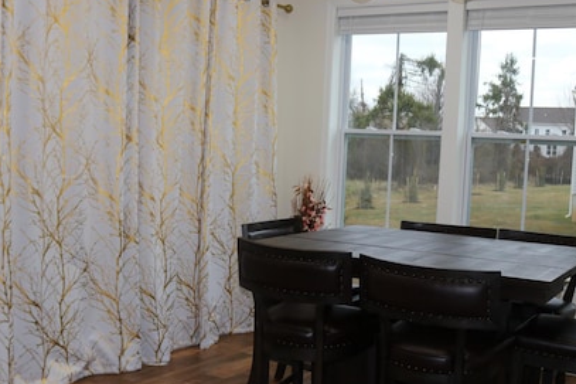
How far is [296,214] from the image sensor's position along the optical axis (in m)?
5.66

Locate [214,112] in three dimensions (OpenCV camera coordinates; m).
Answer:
(-0.48, -0.52, 4.98)

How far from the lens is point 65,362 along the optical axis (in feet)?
13.4

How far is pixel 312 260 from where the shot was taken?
10.1 ft

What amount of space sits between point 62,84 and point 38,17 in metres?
0.36

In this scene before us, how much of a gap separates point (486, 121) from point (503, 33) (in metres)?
0.58

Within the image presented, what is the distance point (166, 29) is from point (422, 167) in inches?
80.0

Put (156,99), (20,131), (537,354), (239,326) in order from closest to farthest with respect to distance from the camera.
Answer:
(537,354)
(20,131)
(156,99)
(239,326)

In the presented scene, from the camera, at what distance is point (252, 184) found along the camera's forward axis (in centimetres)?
530

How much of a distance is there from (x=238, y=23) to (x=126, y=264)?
1.82m

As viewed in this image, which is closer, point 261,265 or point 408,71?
point 261,265

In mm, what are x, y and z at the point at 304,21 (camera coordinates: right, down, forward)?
(127, -1275, 5735)

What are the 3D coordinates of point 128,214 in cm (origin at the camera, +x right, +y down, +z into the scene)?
(-92, 13, 436)

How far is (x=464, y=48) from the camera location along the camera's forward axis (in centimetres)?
512

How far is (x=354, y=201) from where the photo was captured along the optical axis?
18.8 feet

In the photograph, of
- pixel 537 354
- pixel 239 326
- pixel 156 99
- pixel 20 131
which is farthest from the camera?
pixel 239 326

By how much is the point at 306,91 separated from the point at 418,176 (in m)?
1.08

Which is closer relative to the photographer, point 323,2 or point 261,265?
point 261,265

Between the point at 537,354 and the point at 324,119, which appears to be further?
the point at 324,119

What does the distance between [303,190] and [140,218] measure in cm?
155

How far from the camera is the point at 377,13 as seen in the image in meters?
5.45

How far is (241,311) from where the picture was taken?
17.5 feet

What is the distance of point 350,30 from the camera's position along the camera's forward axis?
220 inches
